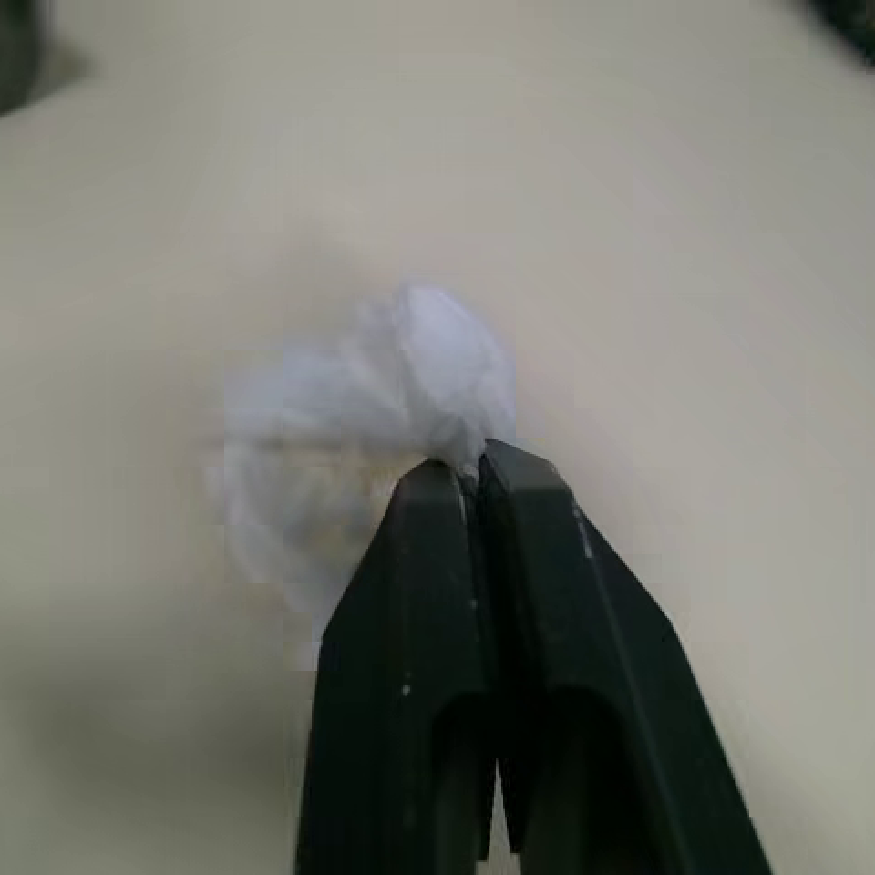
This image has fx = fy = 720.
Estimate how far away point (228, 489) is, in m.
0.106
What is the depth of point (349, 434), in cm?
9.5
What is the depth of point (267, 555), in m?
0.100
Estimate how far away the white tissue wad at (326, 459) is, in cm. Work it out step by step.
Physical size ≈ 4.9 cm
Edge pixels: (234, 561), (465, 308)
Size in the image = √((465 - 234)² + (561 - 308)²) = 343 px
Depth = focal length · physical size / size in the image = 720 · 4.9 / 343 = 10.3 cm
